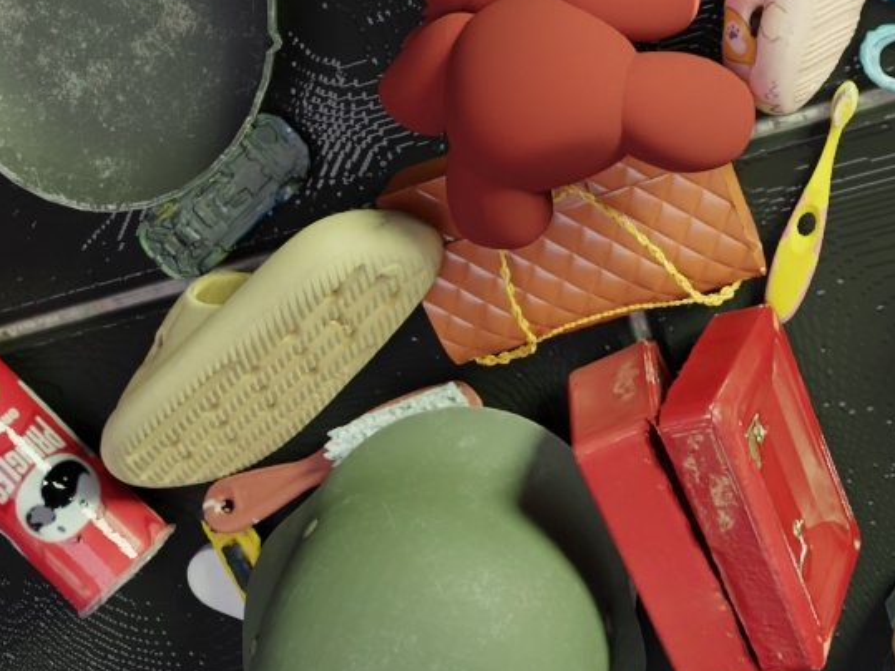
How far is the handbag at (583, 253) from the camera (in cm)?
78.2
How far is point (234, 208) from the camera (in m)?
0.804
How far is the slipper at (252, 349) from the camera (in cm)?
79.9
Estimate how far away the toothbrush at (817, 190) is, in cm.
77.5
